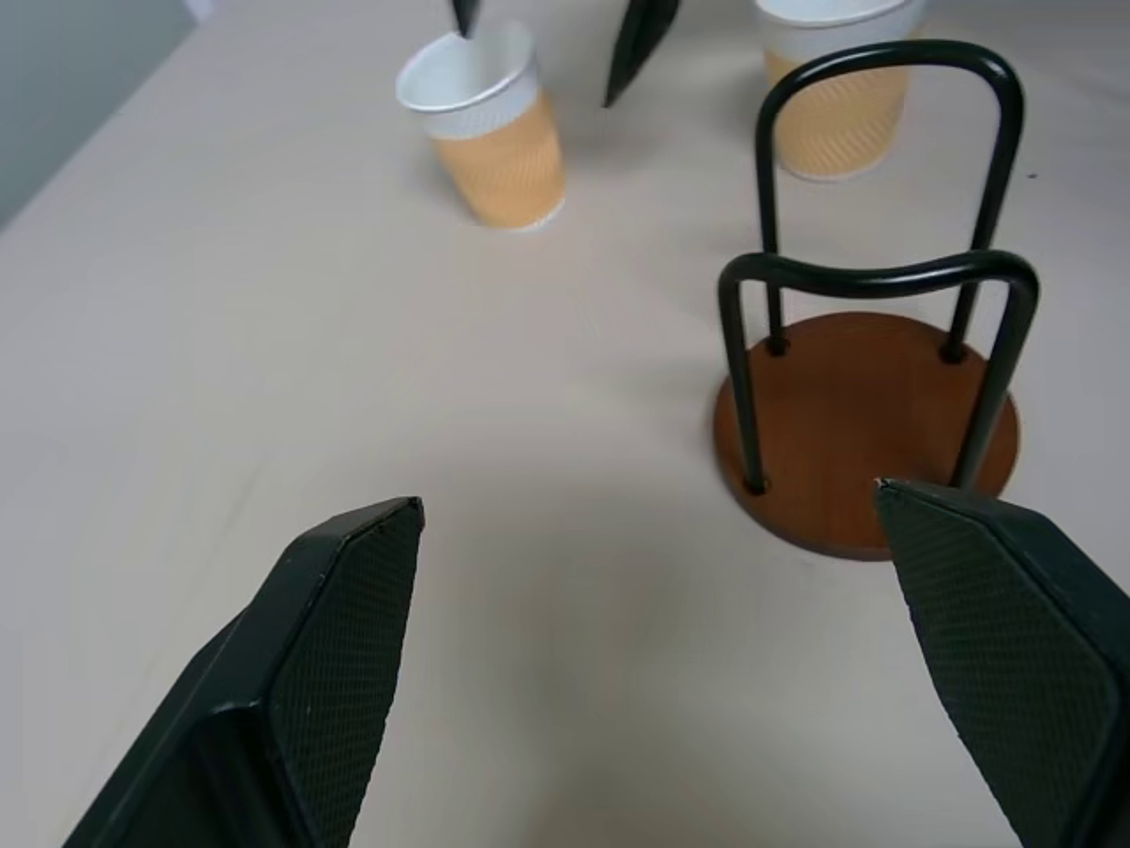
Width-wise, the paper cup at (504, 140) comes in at 5.8 cm.
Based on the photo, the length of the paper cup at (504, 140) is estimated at 10.0 cm.
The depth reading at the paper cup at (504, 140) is 33.2 cm.
